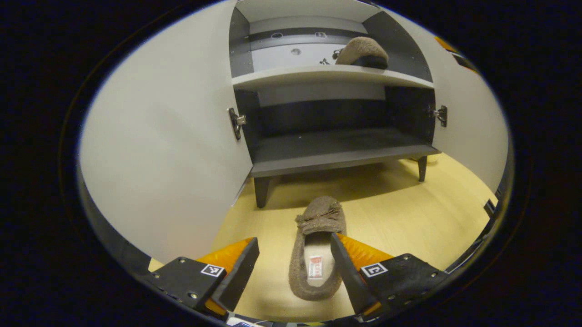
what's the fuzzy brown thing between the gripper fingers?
it's a slip-on shoe, like a moccasin or slipper.
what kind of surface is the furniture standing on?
it's standing on a pale, wood-look floor.
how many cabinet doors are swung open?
two doors are open, one on each side.
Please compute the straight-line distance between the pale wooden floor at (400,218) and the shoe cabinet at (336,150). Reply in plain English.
Close to 235 millimetres.
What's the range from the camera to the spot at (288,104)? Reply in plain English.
Somewhere near 466 millimetres.
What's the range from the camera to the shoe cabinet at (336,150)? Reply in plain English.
That's 311 millimetres.
